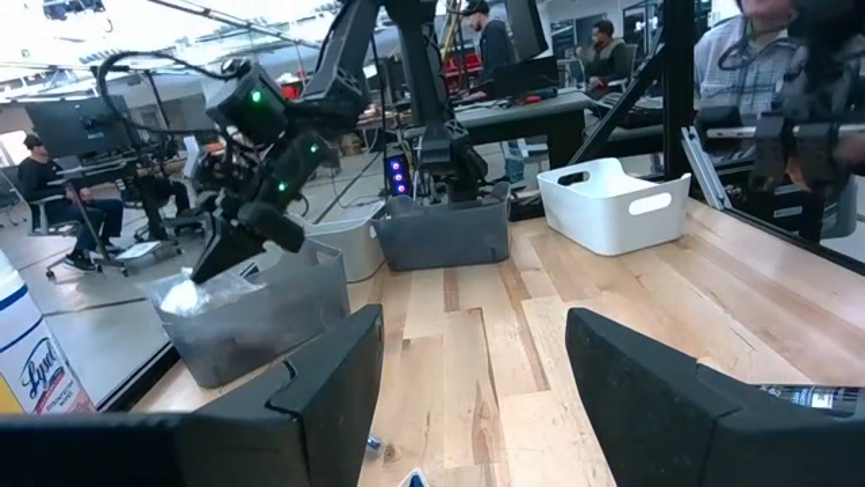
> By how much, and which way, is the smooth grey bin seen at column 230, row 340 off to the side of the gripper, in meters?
left by 0.201 meters
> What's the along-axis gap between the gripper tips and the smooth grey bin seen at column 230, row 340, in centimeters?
approximately 25.2 centimeters
